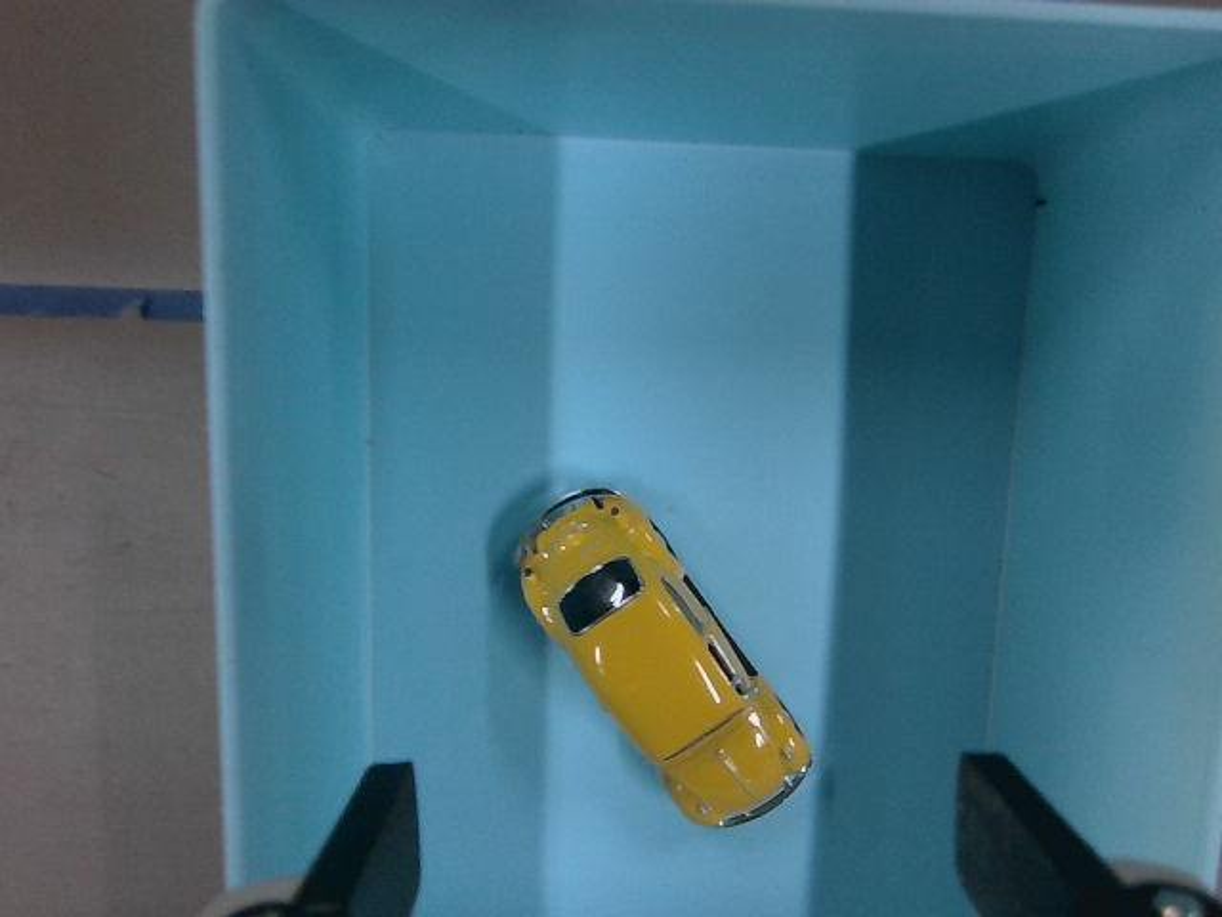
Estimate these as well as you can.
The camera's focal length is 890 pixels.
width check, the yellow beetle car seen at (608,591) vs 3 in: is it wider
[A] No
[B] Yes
A
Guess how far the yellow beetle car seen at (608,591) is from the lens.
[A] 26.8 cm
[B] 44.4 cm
A
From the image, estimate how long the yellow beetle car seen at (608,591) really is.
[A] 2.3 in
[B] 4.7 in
B
